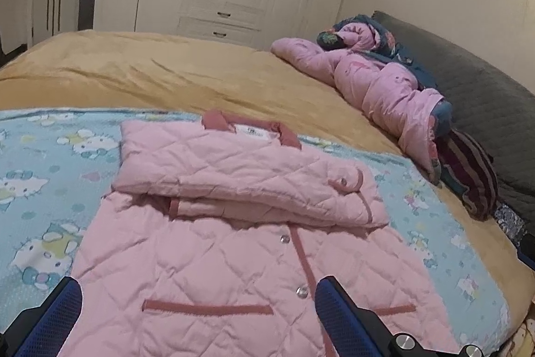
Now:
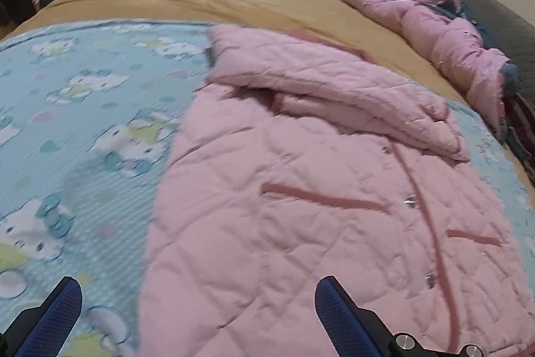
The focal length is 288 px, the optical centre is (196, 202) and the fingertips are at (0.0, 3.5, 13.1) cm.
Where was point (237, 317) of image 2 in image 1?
out of view
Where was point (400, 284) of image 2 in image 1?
out of view
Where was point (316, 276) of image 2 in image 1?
out of view
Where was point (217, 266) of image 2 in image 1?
out of view
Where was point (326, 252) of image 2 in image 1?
out of view
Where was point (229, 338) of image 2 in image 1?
out of view
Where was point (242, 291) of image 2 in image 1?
out of view
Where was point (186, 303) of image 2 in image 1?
out of view
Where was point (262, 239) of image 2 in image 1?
[140, 350]
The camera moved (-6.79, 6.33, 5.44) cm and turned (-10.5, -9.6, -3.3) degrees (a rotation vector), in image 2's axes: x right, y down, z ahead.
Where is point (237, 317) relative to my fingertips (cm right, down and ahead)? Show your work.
Same point in image 1: out of view, so can't triangulate
Estimated depth ≈ 18.1 cm
Right of the camera ≈ 2.8 cm
Down from the camera ≈ 7.7 cm
From the fingertips = (right, down, depth) - fingertips = (2.8, 7.7, 18.1) - (0.0, 3.5, 13.1) = (2.8, 4.2, 5.0) cm
Is that point where the fingertips would close? no
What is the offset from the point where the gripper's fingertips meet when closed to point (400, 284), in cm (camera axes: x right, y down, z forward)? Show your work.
Same point in image 1: out of view, so can't triangulate
Estimated depth ≈ 20.0 cm
Right of the camera ≈ 18.0 cm
Down from the camera ≈ 7.3 cm
From the fingertips = (right, down, depth) - fingertips = (18.0, 7.3, 20.0) - (0.0, 3.5, 13.1) = (18.0, 3.8, 6.9) cm
Is that point where the fingertips would close? no
